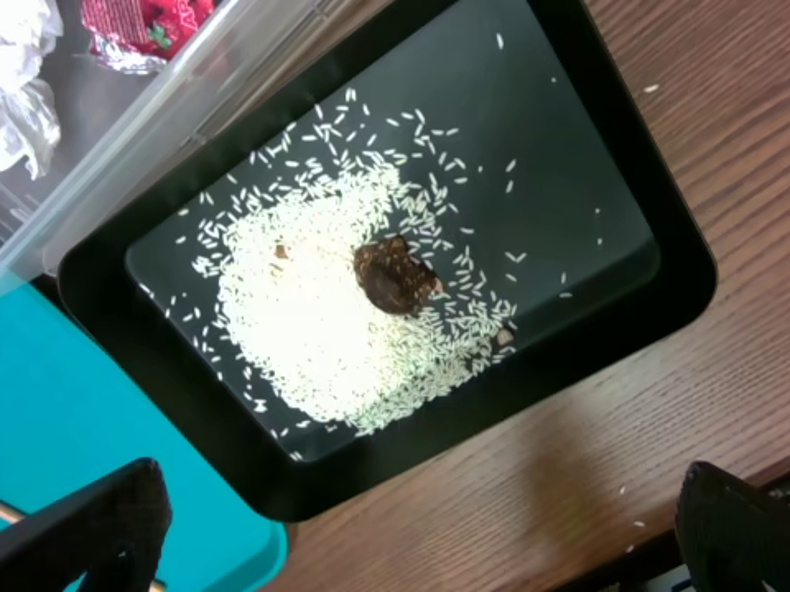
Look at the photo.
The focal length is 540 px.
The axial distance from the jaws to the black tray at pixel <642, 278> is 18.5 centimeters.
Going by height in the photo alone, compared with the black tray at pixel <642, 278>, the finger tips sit lower.
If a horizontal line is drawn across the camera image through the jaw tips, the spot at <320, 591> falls below it.
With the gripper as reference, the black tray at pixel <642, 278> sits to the right.
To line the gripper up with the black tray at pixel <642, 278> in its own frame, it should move 11.5 centimeters to the right and 3.7 centimeters down.
